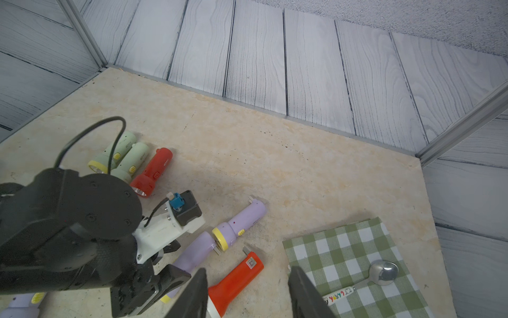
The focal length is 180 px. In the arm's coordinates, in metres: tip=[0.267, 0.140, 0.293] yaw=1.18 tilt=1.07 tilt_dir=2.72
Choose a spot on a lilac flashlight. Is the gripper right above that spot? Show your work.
Lilac flashlight: at (230, 230)
Spot straight below the gripper: (243, 291)
Offset right in the picture ≈ -0.028 m
Offset up in the picture ≈ 0.092 m
Picture right, in the arm's axes = (cos(yaw), sin(yaw)) = (cos(1.18), sin(1.18)) = (0.381, 0.925)
Picture up, in the arm's axes = (-sin(yaw), cos(yaw)) = (-0.925, 0.381)
Move = offset right · picture right + offset up · picture up = -0.028 · (0.381, 0.925) + 0.092 · (-0.925, 0.381) = (-0.096, 0.009) m
New position = tip + move = (0.267, 0.140) + (-0.096, 0.009) = (0.171, 0.149) m
Distance to move = √((-0.096)² + 0.009²) = 0.096 m
Lined up (within 0.02 m)? 0.096 ≥ 0.02, so no
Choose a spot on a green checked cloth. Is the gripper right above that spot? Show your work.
Green checked cloth: at (336, 254)
Spot straight below the gripper: (243, 291)
Offset right in the picture ≈ 0.182 m
Offset up in the picture ≈ 0.059 m
Picture right, in the arm's axes = (cos(yaw), sin(yaw)) = (cos(1.18), sin(1.18)) = (0.381, 0.925)
Picture up, in the arm's axes = (-sin(yaw), cos(yaw)) = (-0.925, 0.381)
Move = offset right · picture right + offset up · picture up = 0.182 · (0.381, 0.925) + 0.059 · (-0.925, 0.381) = (0.015, 0.191) m
New position = tip + move = (0.267, 0.140) + (0.015, 0.191) = (0.282, 0.331) m
Distance to move = √(0.015² + 0.191²) = 0.192 m
Lined up (within 0.02 m)? 0.192 ≥ 0.02, so no
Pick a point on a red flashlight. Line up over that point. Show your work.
Red flashlight: at (143, 182)
Spot straight below the gripper: (243, 291)
Offset right in the picture ≈ -0.223 m
Offset up in the picture ≈ 0.183 m
Picture right, in the arm's axes = (cos(yaw), sin(yaw)) = (cos(1.18), sin(1.18)) = (0.381, 0.925)
Picture up, in the arm's axes = (-sin(yaw), cos(yaw)) = (-0.925, 0.381)
Move = offset right · picture right + offset up · picture up = -0.223 · (0.381, 0.925) + 0.183 · (-0.925, 0.381) = (-0.254, -0.137) m
New position = tip + move = (0.267, 0.140) + (-0.254, -0.137) = (0.013, 0.003) m
Distance to move = √((-0.254)² + (-0.137)²) = 0.289 m
Already lined up (within 0.02 m)? 0.289 ≥ 0.02, so no
